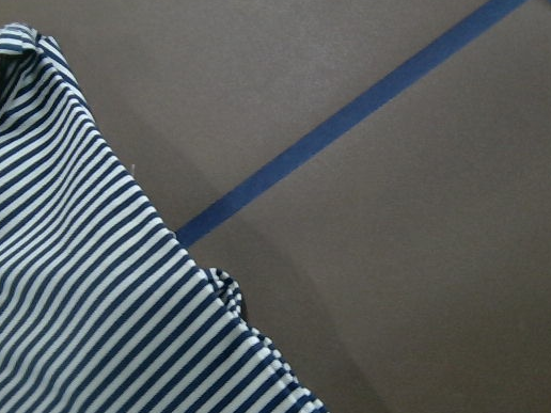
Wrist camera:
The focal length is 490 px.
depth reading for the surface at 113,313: 19 cm
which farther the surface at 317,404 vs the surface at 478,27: the surface at 478,27
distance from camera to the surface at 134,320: 19 cm
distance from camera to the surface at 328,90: 22 cm
